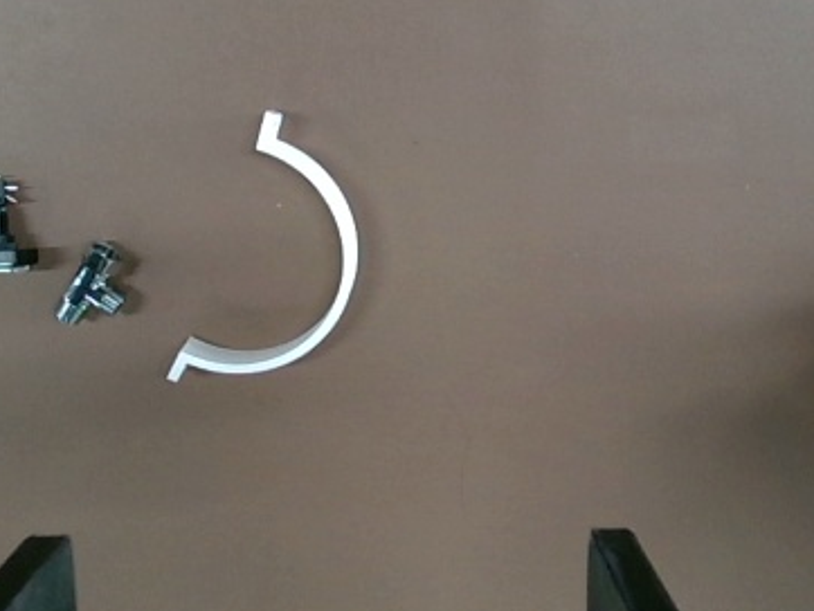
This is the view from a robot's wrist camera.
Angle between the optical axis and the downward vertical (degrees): 16
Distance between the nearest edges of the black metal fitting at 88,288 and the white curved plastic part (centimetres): 4.8
